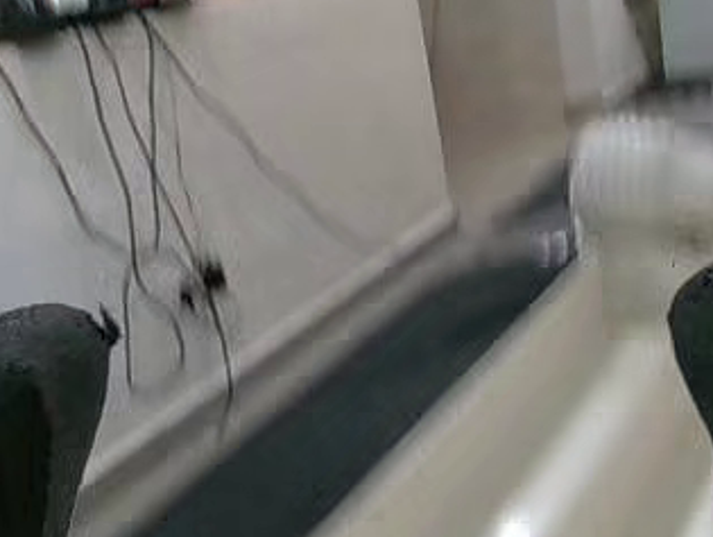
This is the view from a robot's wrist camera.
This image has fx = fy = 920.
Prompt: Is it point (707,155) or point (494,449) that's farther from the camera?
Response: point (707,155)

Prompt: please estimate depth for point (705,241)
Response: approximately 344 mm

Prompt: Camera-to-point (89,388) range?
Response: approximately 93 mm

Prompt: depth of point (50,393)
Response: approximately 83 mm

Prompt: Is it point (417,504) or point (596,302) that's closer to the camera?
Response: point (417,504)

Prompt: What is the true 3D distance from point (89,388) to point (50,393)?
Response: approximately 10 mm

